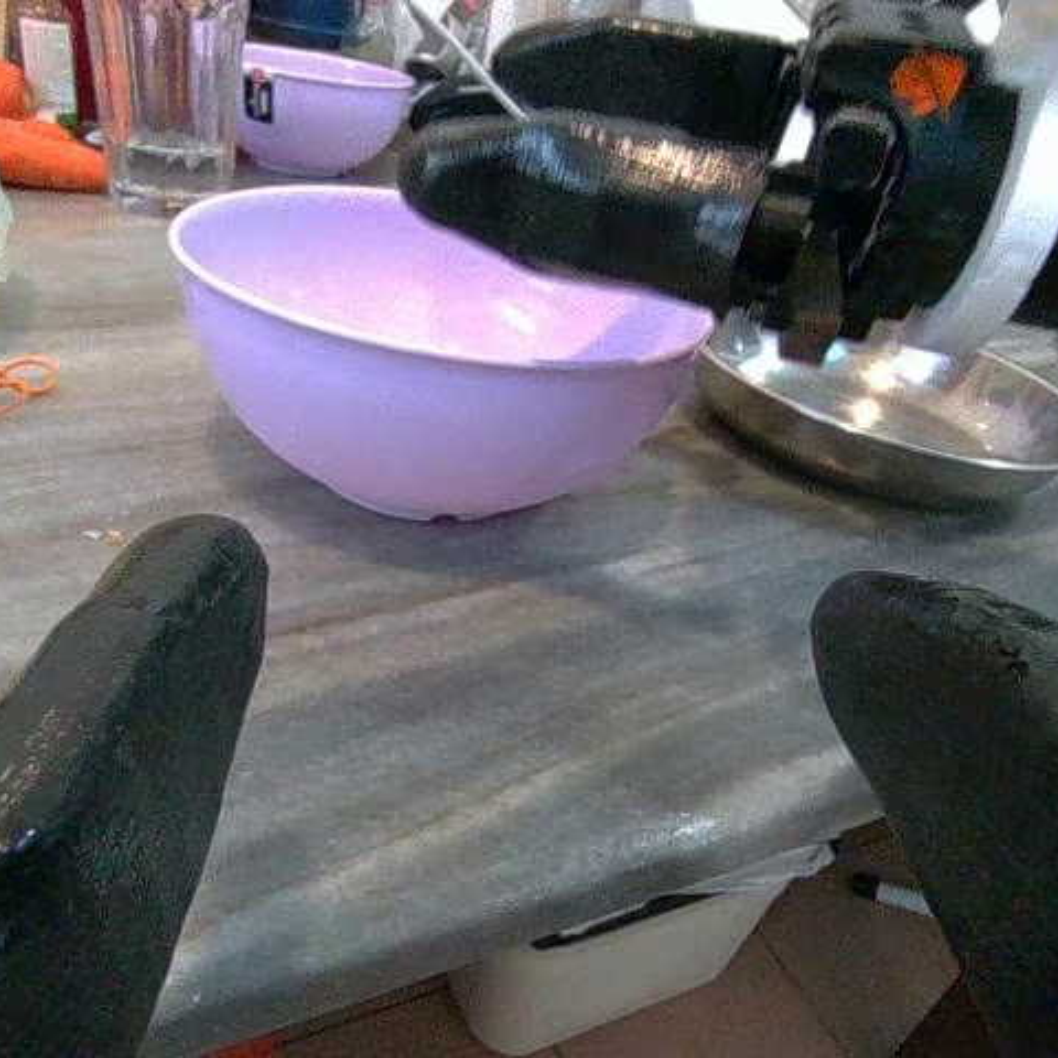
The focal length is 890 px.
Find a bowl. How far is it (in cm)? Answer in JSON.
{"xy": [437, 375], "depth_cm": 18.6}
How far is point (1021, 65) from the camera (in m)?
0.149
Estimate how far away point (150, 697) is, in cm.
6.7
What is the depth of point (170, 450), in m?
0.255
